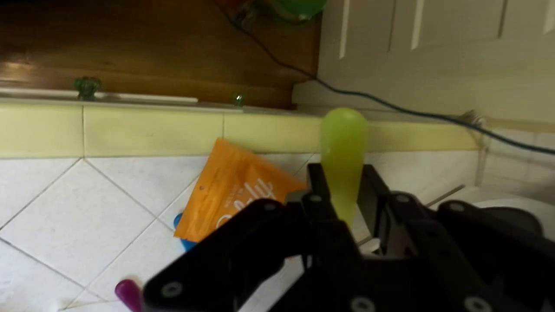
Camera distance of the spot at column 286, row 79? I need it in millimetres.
Close to 1367 millimeters.

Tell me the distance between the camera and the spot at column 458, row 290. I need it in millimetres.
73 millimeters, roughly.

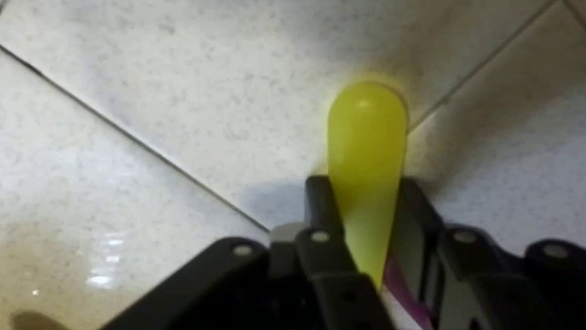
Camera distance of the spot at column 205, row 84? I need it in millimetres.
Close to 145 millimeters.

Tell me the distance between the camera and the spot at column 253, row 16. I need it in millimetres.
137 millimeters, roughly.

